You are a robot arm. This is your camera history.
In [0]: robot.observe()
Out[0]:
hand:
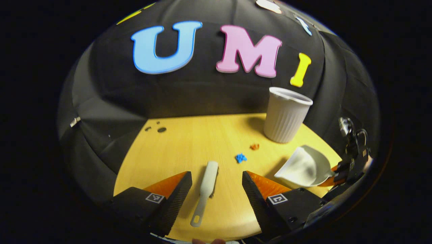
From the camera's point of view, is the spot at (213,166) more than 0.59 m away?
Nope
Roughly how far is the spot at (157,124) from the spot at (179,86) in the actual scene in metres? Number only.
0.305
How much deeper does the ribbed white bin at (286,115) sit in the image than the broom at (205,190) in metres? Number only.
0.135
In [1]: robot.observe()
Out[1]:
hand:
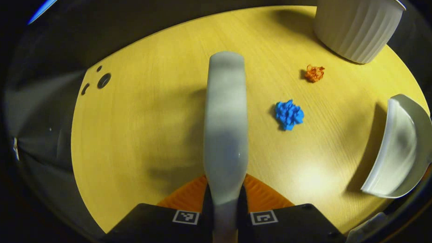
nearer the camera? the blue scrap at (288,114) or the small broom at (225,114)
small broom
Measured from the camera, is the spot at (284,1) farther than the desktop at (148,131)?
Yep
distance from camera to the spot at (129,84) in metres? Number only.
0.281
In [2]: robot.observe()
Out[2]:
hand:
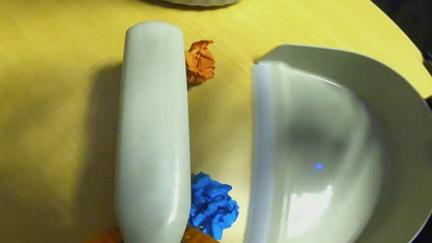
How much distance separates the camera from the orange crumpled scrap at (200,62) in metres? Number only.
0.189
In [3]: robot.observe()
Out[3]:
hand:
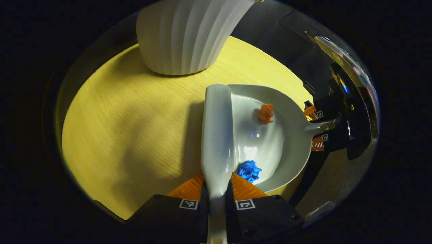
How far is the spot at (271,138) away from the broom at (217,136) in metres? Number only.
0.147
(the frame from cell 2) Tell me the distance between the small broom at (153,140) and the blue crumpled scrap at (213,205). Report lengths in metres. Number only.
0.069
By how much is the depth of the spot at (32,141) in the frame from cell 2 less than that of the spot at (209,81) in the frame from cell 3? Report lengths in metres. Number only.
0.082
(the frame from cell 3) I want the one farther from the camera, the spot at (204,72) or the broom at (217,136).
spot at (204,72)
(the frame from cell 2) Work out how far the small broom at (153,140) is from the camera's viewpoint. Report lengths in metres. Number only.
0.110
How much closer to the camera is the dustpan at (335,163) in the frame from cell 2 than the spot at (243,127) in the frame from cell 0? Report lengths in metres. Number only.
0.395
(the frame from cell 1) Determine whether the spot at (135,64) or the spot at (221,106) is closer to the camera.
spot at (221,106)
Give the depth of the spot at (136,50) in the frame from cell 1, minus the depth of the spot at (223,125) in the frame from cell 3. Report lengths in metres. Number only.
0.198
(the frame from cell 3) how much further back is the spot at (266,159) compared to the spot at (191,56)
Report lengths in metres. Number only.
0.035
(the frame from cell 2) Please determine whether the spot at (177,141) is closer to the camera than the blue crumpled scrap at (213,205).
Yep
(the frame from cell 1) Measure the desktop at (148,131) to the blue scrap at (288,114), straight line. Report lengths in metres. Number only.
0.221
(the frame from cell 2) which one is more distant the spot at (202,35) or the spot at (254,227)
spot at (202,35)
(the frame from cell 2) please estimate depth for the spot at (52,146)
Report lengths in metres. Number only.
0.157
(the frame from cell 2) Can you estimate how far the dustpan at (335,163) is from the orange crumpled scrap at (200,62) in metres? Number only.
0.160
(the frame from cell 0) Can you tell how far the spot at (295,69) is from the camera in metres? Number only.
0.462
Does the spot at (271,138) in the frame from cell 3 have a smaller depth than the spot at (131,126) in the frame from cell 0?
Yep
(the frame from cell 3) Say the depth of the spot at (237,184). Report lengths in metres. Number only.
0.103
